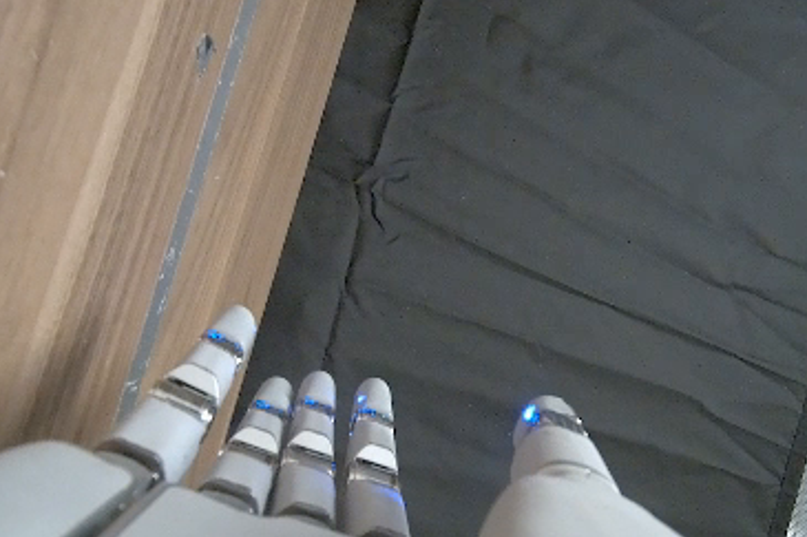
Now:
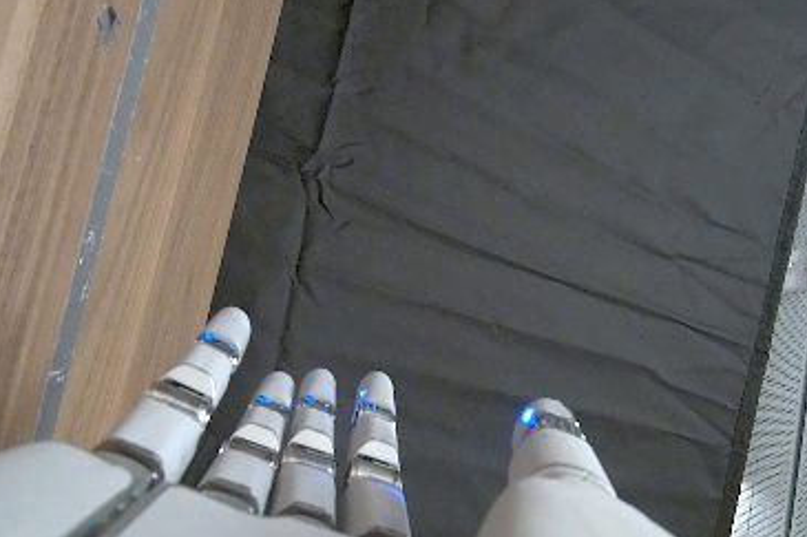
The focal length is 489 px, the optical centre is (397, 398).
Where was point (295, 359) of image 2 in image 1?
[337, 368]
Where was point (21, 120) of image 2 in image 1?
[125, 147]
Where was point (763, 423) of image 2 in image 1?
out of view
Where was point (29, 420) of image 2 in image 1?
[105, 428]
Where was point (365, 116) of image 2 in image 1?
[422, 131]
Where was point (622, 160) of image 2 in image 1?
[680, 185]
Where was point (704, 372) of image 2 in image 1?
[755, 407]
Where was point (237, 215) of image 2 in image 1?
[292, 224]
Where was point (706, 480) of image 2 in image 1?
[751, 519]
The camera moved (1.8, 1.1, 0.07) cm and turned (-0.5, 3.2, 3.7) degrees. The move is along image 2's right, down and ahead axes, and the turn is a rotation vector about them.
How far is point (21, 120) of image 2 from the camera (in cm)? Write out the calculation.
Same point in image 1: (125, 147)
Lens distortion: small, but non-square pixels can throw off triangulation
Estimated depth ≈ 17.6 cm
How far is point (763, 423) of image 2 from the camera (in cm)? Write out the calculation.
Same point in image 1: out of view, so can't triangulate
Estimated depth ≈ 160.4 cm
